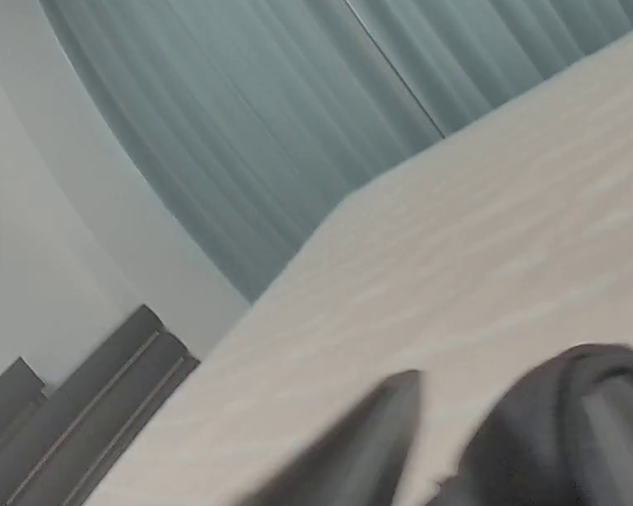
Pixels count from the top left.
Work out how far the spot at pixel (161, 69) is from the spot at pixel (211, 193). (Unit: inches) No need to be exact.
26
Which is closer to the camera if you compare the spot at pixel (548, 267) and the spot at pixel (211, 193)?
spot at pixel (548, 267)
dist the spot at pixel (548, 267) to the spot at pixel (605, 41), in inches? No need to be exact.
45
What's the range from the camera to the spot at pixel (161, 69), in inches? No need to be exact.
79
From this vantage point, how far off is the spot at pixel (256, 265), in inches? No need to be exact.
97
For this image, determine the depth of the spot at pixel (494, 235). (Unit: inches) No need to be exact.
19
